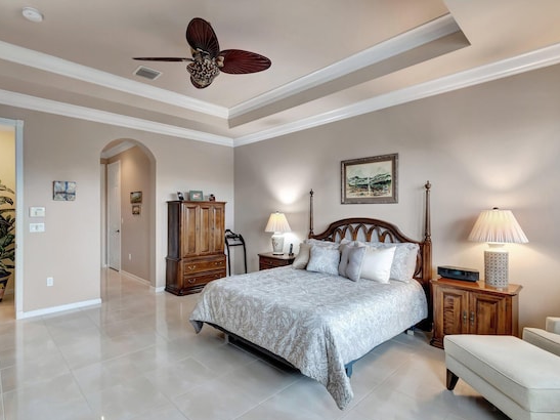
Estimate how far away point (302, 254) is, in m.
4.043
